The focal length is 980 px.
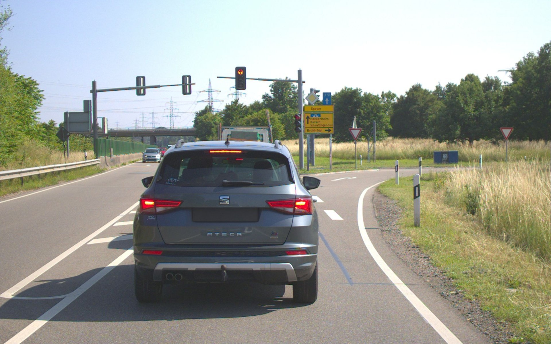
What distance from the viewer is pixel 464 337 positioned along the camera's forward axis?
8.31 m

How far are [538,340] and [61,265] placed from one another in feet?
22.9

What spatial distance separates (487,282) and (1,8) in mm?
35820

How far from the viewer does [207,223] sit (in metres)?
8.96

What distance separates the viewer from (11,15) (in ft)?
143

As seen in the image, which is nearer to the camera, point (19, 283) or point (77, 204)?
point (19, 283)

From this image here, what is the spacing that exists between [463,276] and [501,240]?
6022 millimetres

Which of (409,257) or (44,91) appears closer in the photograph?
(409,257)

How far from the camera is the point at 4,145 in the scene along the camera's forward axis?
42.1 metres

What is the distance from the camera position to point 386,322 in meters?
8.83

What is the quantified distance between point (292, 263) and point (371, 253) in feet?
19.3

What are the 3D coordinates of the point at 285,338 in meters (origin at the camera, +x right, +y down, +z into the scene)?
(0.10, 1.40, 8.10)

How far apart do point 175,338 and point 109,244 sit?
301 inches

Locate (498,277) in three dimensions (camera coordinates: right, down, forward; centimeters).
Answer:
(264, 128, 1156)

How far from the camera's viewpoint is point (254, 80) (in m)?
59.6

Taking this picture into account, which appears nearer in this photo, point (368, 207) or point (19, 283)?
point (19, 283)

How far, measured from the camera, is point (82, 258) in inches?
535

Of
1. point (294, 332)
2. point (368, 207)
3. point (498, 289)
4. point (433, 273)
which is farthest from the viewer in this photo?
point (368, 207)

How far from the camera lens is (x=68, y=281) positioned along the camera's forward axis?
11331 millimetres

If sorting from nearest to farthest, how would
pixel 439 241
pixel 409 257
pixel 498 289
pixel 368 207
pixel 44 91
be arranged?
pixel 498 289 → pixel 409 257 → pixel 439 241 → pixel 368 207 → pixel 44 91

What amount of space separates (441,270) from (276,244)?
4548mm

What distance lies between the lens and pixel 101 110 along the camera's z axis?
208 feet

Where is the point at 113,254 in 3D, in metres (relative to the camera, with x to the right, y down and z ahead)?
(-2.33, 1.23, 14.25)
